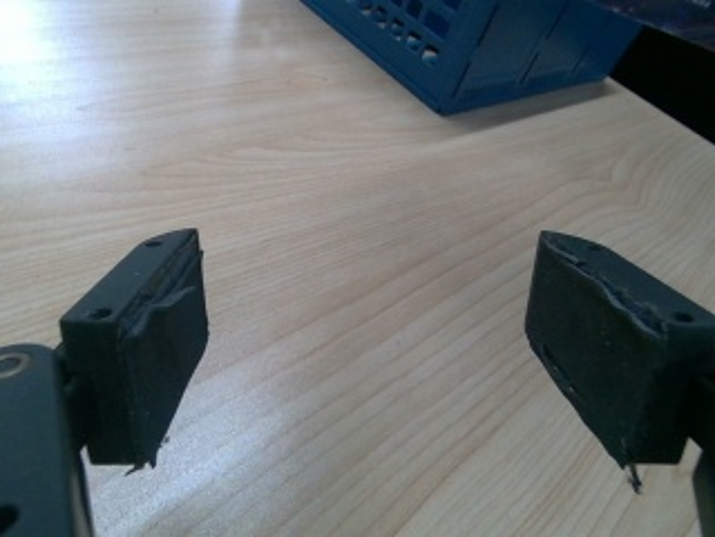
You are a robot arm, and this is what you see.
Prompt: Estimate, in the real 3D scene, the distance from the rack at pixel [468, 45] to the spot at pixel [320, 52].
Response: 105 millimeters.

Prompt: Check the photo: how much farther is the spot at pixel [128, 77] than the spot at pixel [269, 482]?
Response: 113 millimeters.

Prompt: i need the depth for the rack at pixel [468, 45]
Response: 302 millimeters.

Prompt: Give the depth of the spot at pixel [459, 291] relative to the camera.
Response: 227 millimeters.

Prompt: how far is it the spot at pixel [128, 77] to the spot at pixel [459, 291]
Response: 211 millimeters.

Prompt: Is it the spot at pixel [633, 115] or the spot at pixel [320, 52] that's farther from the camera?
Response: The spot at pixel [633, 115].

Prompt: distance camera the spot at pixel [30, 377]
Response: 65 millimeters.

Prompt: Now find how far the spot at pixel [30, 377] is from the spot at pixel [349, 68].
Response: 321 millimeters.

